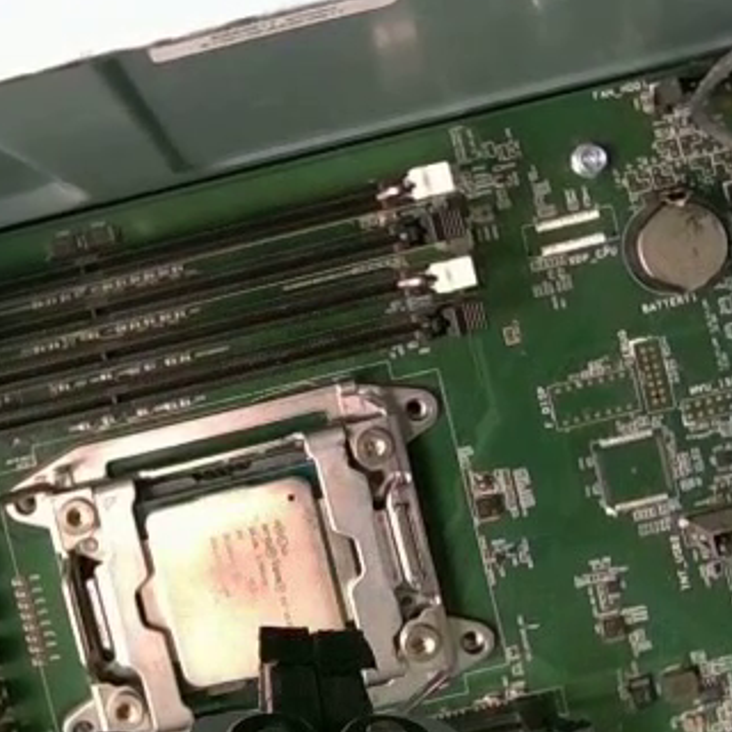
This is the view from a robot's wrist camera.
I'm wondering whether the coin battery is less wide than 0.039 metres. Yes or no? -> yes
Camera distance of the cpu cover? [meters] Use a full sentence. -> The camera is separated from the cpu cover by 0.203 metres.
